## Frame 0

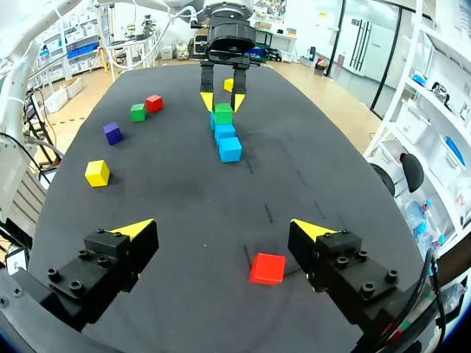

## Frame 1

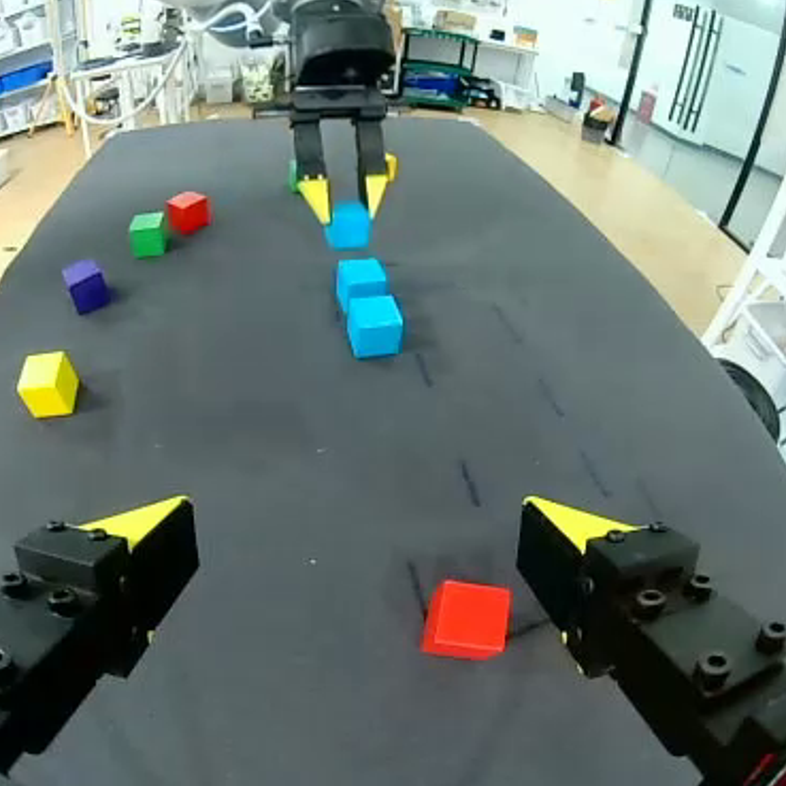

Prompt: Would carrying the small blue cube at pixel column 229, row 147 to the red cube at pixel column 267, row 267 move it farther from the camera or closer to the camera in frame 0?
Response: Closer.

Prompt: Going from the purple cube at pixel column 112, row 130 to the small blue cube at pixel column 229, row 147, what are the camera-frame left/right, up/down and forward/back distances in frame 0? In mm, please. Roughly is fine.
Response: Right 225 mm, then down 37 mm, then back 5 mm.

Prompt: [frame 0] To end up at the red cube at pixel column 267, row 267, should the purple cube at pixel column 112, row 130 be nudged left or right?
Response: Right.

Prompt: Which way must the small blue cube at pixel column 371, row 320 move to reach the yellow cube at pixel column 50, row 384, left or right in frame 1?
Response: Left.

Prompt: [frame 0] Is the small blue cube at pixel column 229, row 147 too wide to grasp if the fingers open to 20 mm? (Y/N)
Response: Y.

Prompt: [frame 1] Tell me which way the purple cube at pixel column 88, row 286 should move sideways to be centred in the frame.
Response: Right.

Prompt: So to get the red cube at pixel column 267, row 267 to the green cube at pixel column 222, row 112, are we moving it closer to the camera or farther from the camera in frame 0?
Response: Farther.

